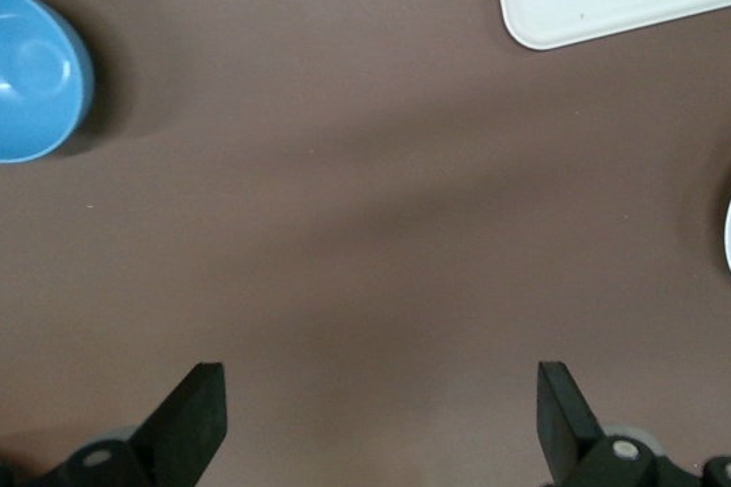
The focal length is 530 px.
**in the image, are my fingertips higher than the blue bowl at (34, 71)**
no

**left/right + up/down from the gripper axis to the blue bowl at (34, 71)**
left 0.300m, up 0.122m

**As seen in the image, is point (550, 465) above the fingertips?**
no

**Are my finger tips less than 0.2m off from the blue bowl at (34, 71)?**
no

